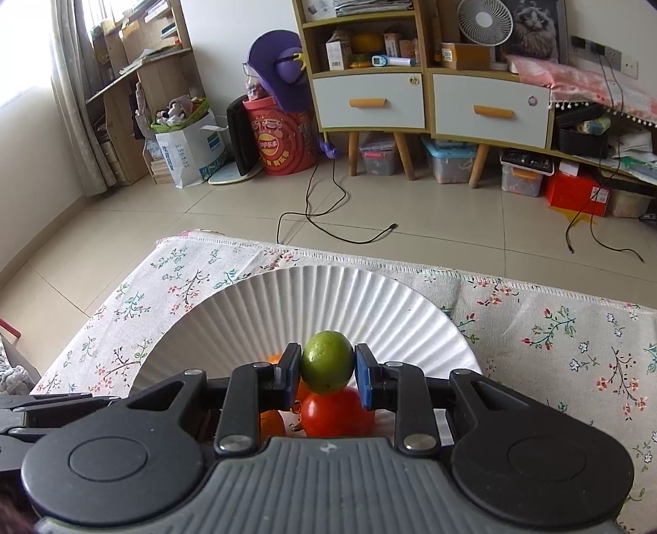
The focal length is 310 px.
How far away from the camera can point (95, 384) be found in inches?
8.57

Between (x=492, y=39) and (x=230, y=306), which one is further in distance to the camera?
(x=492, y=39)

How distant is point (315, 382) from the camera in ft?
0.39

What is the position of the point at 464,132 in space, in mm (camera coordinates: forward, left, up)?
(829, -416, 412)

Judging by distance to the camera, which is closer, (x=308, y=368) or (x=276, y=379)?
(x=276, y=379)

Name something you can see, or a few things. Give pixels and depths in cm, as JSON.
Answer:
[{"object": "green lime", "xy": [326, 361], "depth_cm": 11.9}, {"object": "red tomato", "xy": [336, 411], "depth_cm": 14.1}, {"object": "red tub", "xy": [283, 140], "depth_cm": 115.9}]

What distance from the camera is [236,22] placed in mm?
1045

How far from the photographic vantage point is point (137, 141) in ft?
5.49

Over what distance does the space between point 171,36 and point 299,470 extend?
1955 mm

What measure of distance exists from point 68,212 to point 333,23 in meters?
2.04

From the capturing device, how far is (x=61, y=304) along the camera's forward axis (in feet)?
2.98

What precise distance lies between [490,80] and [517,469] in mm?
952

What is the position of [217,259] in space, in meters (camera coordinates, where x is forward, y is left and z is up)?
(0.321, 0.118, 0.008)

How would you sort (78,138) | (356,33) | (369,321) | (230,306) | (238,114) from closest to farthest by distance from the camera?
(369,321) → (230,306) → (356,33) → (238,114) → (78,138)

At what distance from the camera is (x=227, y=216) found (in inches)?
43.37

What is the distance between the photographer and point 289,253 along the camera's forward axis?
0.30 meters

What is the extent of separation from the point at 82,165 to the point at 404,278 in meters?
2.25

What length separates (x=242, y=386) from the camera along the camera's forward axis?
8.0 centimetres
